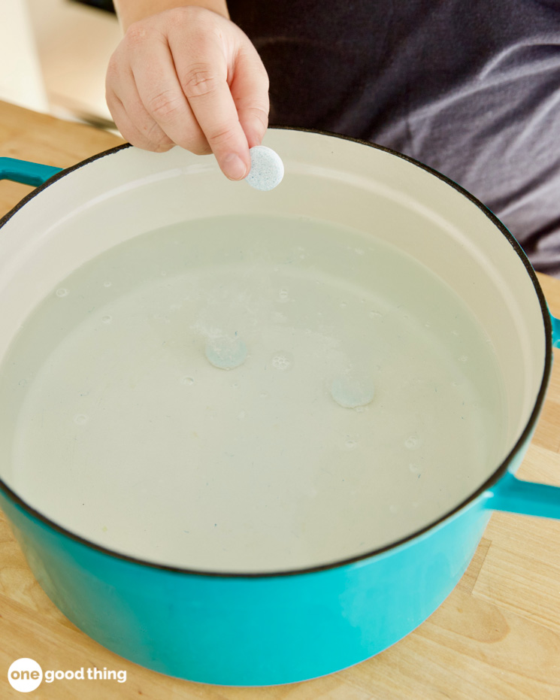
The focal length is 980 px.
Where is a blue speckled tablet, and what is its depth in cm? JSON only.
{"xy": [264, 168], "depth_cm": 53.9}
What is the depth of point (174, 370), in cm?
56.3
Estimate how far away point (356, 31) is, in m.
0.652
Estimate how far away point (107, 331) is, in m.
0.591
